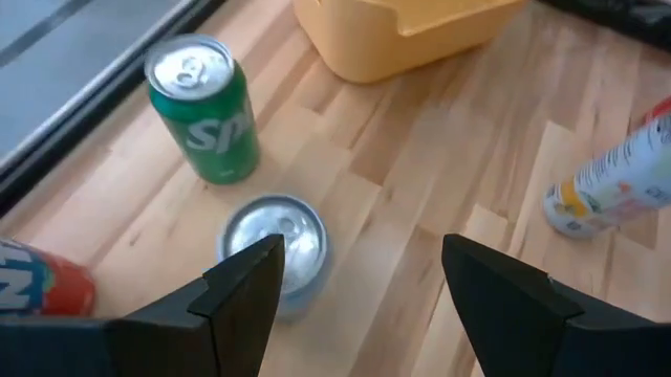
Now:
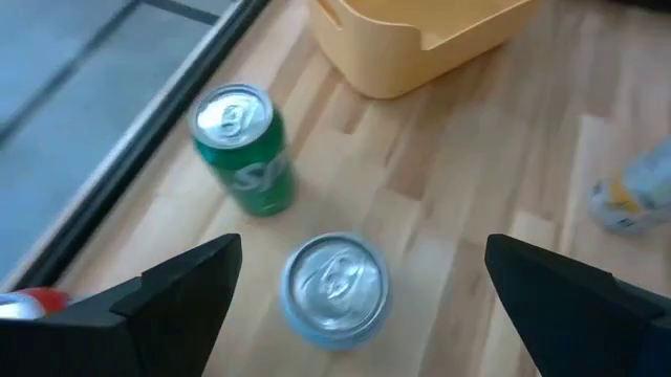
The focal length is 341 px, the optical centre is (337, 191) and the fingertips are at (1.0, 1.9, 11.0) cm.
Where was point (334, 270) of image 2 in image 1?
[275, 229]
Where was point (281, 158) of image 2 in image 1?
[240, 121]
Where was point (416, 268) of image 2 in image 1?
[369, 250]
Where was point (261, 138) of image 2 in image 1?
[219, 94]
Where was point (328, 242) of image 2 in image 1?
[273, 201]
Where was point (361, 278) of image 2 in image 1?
[299, 238]
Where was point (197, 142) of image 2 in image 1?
[152, 90]
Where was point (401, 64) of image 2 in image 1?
[375, 47]
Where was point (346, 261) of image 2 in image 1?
[287, 221]
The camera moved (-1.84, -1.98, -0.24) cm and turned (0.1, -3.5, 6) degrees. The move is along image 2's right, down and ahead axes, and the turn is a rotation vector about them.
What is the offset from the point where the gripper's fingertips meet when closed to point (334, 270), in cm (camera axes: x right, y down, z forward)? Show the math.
Same point in image 1: (275, 229)
Lens distortion: small
With the camera's turn undone = (275, 229) rotated by (-0.1, 3.5, -6) degrees = (301, 234)
Shift in y = 234 - 270 = -36 px
Pixels from centre = 234 - 191 = 43 px
Depth = (focal length * move down - pixels from centre * move ahead) / shift = (341 * (-1.98) - 43 * (-0.24)) / (-36) = (-675.18 - (-10.32)) / (-36) = -664.86 / (-36) = 18.5 cm
Right of the camera = (x - centre x) * depth / focal length = (334 - 337) * 18.5 / 341 = -0.2 cm
Down from the camera = (y - centre y) * depth / focal length = (270 - 191) * 18.5 / 341 = 4.3 cm
Offset = (right, down, depth) - fingertips = (-0.2, 4.3, 18.5) - (1.0, 1.9, 11.0) = (-1.2, 2.4, 7.5) cm
If I closed now, would that point be between the fingertips? no
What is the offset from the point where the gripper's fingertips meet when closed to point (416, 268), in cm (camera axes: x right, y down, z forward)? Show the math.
Same point in image 1: (369, 250)
Lens distortion: small
With the camera's turn undone = (369, 250) rotated by (-0.1, 3.5, -6) degrees = (396, 246)
Shift in y = 246 - 268 = -22 px
Pixels from centre = 246 - 191 = 55 px
Depth = (focal length * move down - pixels from centre * move ahead) / shift = (341 * (-1.98) - 55 * (-0.24)) / (-22) = (-675.18 - (-13.2)) / (-22) = -661.98 / (-22) = 30.1 cm
Right of the camera = (x - centre x) * depth / focal length = (416 - 337) * 30.1 / 341 = 7.0 cm
Down from the camera = (y - centre y) * depth / focal length = (268 - 191) * 30.1 / 341 = 6.8 cm
Offset = (right, down, depth) - fingertips = (7.0, 6.8, 30.1) - (1.0, 1.9, 11.0) = (6.0, 4.9, 19.1) cm
If I closed now, would that point be between the fingertips? no
